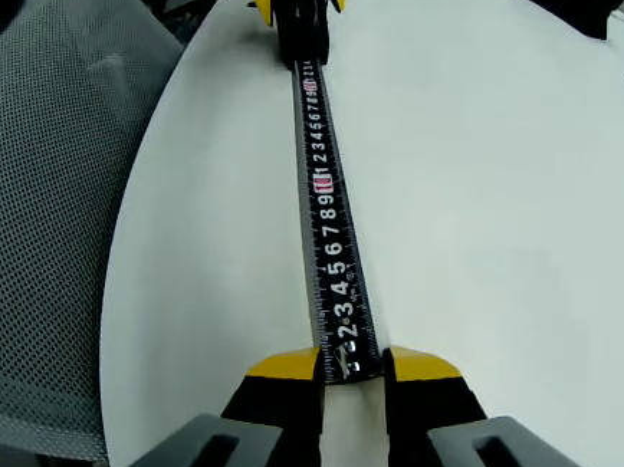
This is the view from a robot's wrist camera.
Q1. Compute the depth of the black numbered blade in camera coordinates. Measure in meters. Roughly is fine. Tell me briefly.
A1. I'd say 0.12m.

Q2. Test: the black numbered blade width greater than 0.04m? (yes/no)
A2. No

